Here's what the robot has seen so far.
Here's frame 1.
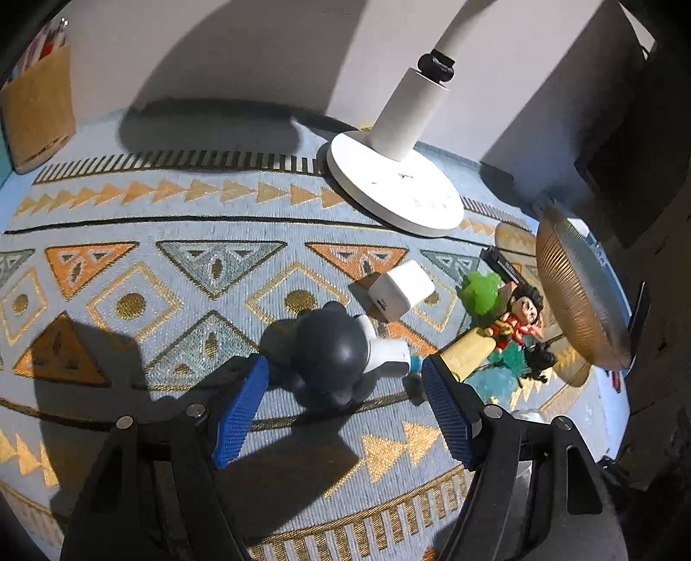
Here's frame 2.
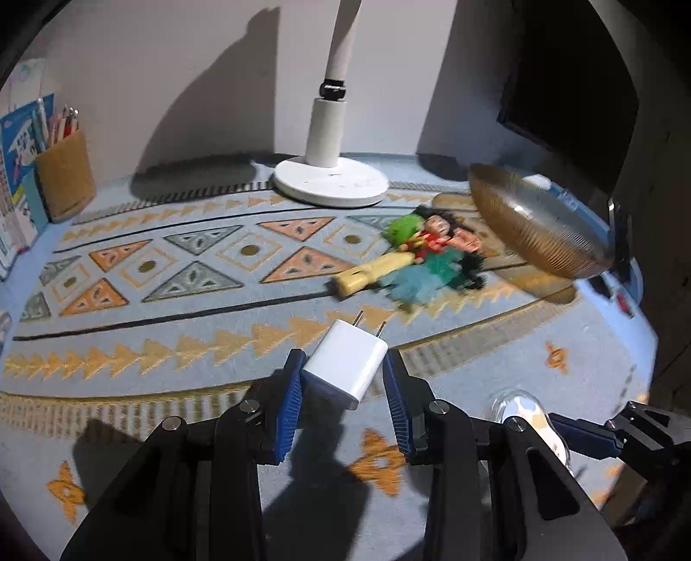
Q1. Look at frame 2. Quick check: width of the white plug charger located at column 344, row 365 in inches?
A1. Approximately 1.0 inches.

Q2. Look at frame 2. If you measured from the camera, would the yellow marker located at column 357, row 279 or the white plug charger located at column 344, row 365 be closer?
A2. That would be the white plug charger.

